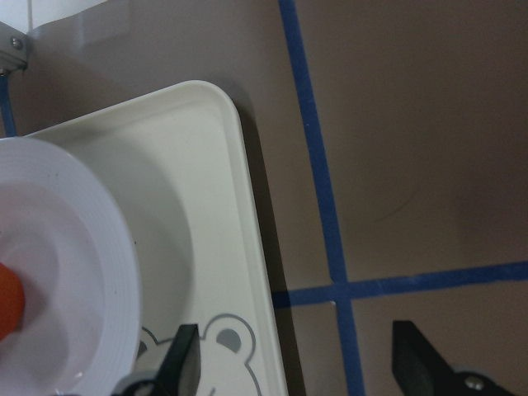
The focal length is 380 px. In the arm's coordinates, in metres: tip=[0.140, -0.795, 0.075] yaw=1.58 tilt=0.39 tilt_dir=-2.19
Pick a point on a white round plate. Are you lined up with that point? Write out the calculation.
White round plate: pixel (67, 242)
Where the gripper would land: (324, 311)
Gap right in the picture ≈ -0.182 m
Gap up in the picture ≈ 0.044 m
Picture right, in the arm's axes = (cos(yaw), sin(yaw)) = (cos(1.58), sin(1.58)) = (-0.009, 1.000)
Picture up, in the arm's axes = (-sin(yaw), cos(yaw)) = (-1.000, -0.009)
Move = gap right · picture right + gap up · picture up = -0.182 · (-0.009, 1.000) + 0.044 · (-1.000, -0.009) = (-0.042, -0.182) m
Goal = tip + move = (0.140, -0.795) + (-0.042, -0.182) = (0.098, -0.977) m
Length of the move = √((-0.042)² + (-0.182)²) = 0.187 m
Lined up (within 0.02 m)? 0.187 ≥ 0.02, so no
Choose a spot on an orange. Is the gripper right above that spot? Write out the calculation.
Orange: pixel (11, 292)
Where the gripper would land: (324, 311)
Gap right in the picture ≈ -0.231 m
Gap up in the picture ≈ 0.008 m
Picture right, in the arm's axes = (cos(yaw), sin(yaw)) = (cos(1.58), sin(1.58)) = (-0.009, 1.000)
Picture up, in the arm's axes = (-sin(yaw), cos(yaw)) = (-1.000, -0.009)
Move = gap right · picture right + gap up · picture up = -0.231 · (-0.009, 1.000) + 0.008 · (-1.000, -0.009) = (-0.006, -0.231) m
Goal = tip + move = (0.140, -0.795) + (-0.006, -0.231) = (0.134, -1.026) m
Length of the move = √((-0.006)² + (-0.231)²) = 0.231 m
Lined up (within 0.02 m)? 0.231 ≥ 0.02, so no
